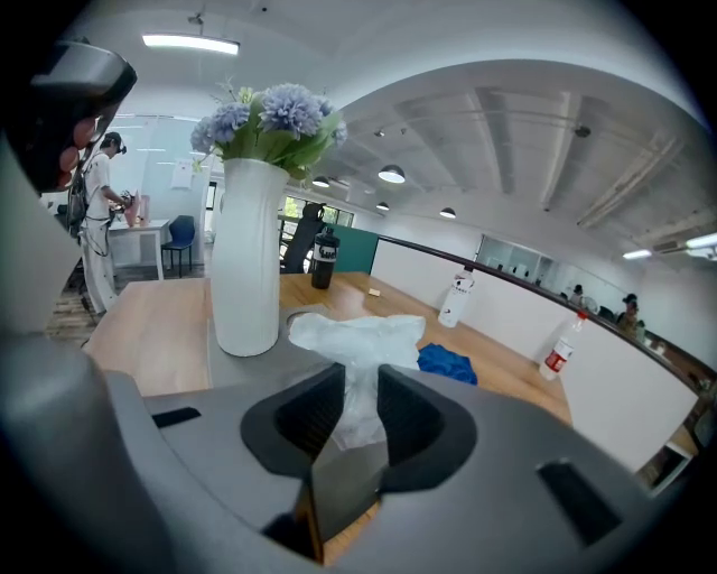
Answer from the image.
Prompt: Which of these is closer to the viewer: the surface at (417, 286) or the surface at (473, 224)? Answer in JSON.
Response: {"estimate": "surface at (417, 286)"}

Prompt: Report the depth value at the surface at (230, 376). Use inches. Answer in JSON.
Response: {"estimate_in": 6.1}

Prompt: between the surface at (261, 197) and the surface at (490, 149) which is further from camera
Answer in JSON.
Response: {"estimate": "surface at (490, 149)"}

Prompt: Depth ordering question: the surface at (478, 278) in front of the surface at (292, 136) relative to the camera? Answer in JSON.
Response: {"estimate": false}

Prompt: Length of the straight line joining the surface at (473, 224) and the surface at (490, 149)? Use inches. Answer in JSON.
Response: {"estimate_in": 94.6}

